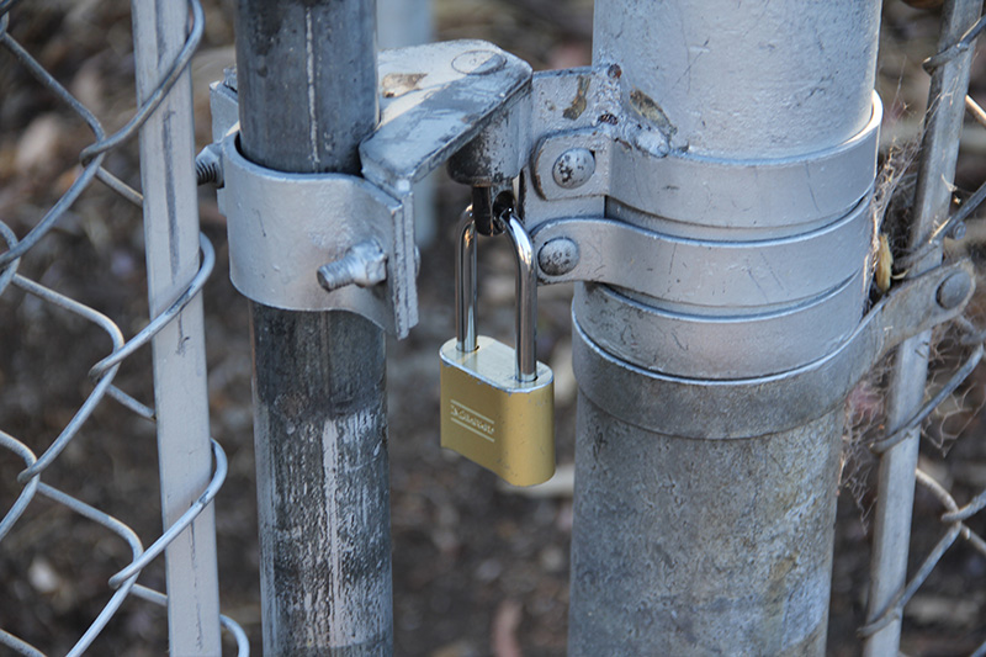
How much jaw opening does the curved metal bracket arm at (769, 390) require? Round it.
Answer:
2 cm.
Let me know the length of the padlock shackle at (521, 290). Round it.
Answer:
7 cm.
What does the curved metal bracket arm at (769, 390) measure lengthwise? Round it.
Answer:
14 cm.
